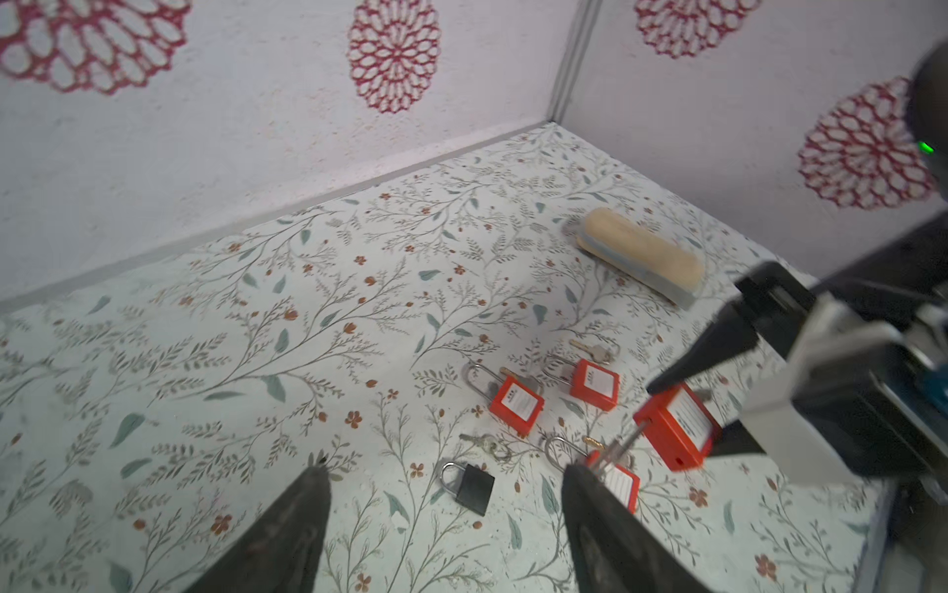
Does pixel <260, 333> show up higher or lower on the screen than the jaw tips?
higher
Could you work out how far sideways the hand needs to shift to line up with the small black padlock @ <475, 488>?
3.0 cm to the right
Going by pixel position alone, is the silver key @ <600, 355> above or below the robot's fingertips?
above
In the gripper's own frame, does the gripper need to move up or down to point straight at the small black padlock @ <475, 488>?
down
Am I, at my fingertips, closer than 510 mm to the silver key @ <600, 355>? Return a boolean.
true
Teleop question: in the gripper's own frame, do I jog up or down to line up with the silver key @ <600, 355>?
down
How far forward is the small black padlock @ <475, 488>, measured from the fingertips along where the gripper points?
13.2 cm
